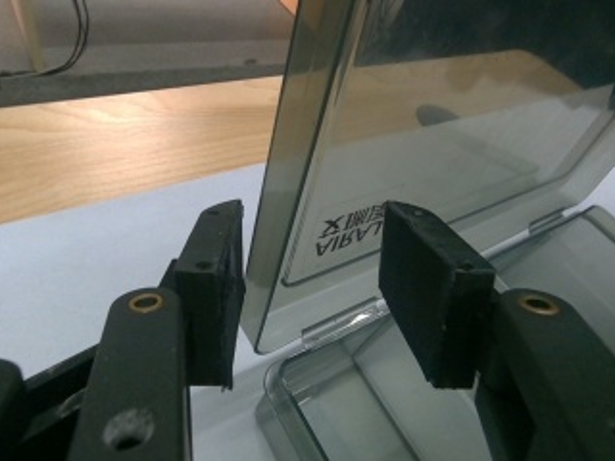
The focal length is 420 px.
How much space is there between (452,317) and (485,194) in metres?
0.105

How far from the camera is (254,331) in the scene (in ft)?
0.388

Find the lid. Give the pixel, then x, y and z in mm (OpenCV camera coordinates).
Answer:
[458,145], at (43, -25, 125)

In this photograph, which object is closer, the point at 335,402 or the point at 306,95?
the point at 306,95

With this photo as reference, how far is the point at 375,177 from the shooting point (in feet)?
0.346

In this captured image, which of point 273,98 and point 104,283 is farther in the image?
point 273,98

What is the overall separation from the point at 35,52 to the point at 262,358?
1.484 m

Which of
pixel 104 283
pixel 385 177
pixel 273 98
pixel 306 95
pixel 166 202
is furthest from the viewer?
pixel 273 98

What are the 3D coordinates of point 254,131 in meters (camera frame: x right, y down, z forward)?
(-0.036, -0.066, 0.276)

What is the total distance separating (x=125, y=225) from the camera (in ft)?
0.577

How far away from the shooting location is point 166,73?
1.392 meters

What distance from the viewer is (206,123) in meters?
0.267

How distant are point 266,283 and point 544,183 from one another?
0.496 feet

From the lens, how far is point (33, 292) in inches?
5.74

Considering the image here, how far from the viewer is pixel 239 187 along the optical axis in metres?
0.211

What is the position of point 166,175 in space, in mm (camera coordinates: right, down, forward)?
(-80, -31, 229)

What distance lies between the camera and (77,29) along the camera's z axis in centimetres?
129.7

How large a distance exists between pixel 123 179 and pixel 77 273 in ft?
0.255
